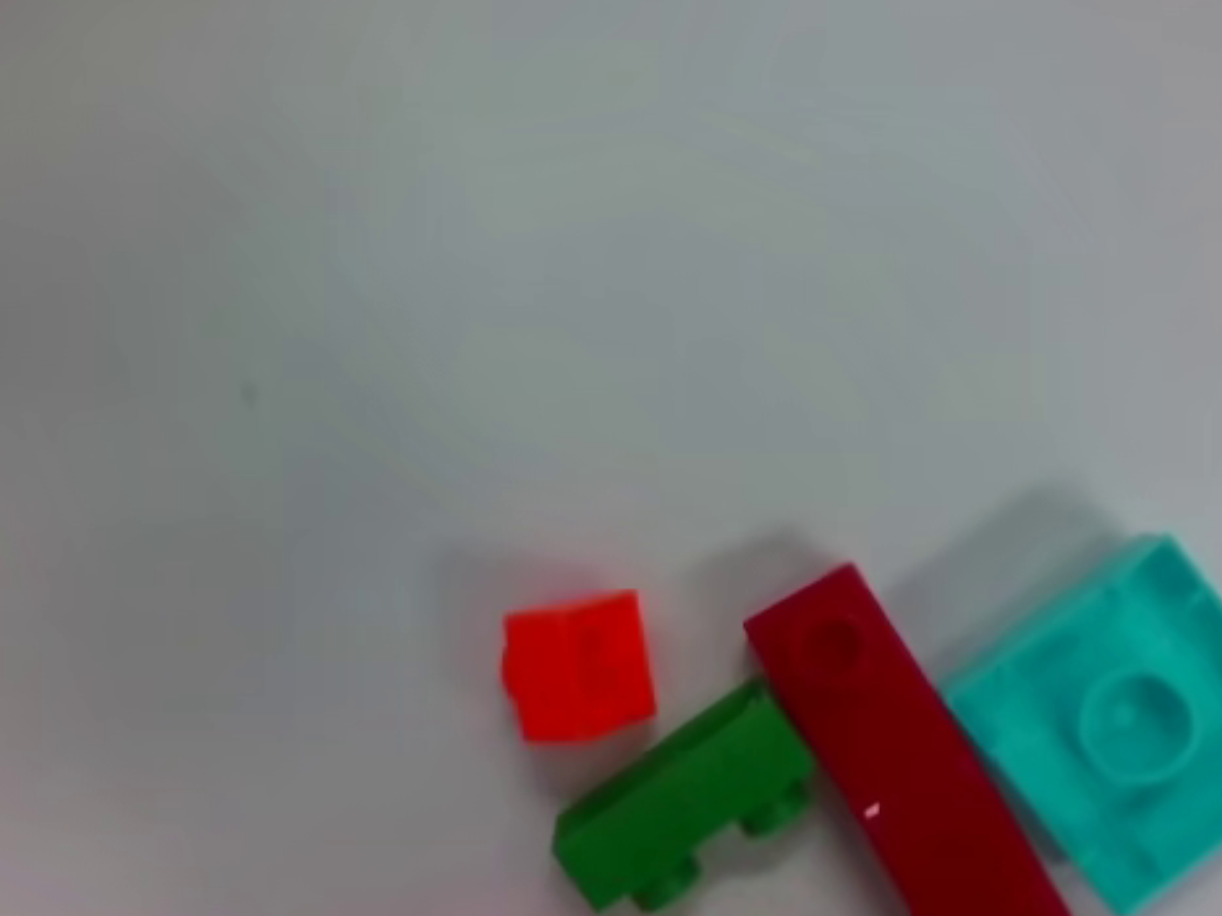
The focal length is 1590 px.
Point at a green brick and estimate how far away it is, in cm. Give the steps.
Position in the image: (739, 765)
Endpoints: (575, 881), (794, 734)
Span in pixels = √((794 − 575)² + (881 − 734)²) = 264 px
True span ≈ 3.0 cm
Depth = focal length × true span / span in pixels = 1590 × 3.0 / 264 = 18.1 cm
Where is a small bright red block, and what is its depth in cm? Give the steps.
Position in the image: (576, 660)
Endpoints: (507, 685), (648, 657)
Span in pixels = √((648 − 507)² + (685 − 657)²) = 144 px
True span ≈ 1.7 cm
Depth = focal length × true span / span in pixels = 1590 × 1.7 / 144 = 18.8 cm
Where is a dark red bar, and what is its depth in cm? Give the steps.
Position in the image: (901, 760)
Endpoints: (850, 810), (966, 738)
Span in pixels = √((966 − 850)² + (810 − 738)²) = 137 px
True span ≈ 1.6 cm
Depth = focal length × true span / span in pixels = 1590 × 1.6 / 137 = 18.6 cm
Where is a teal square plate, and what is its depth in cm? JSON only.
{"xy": [1139, 726], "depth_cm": 18.3}
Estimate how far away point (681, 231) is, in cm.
20.0
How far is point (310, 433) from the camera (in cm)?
20.4
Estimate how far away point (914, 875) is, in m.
0.185
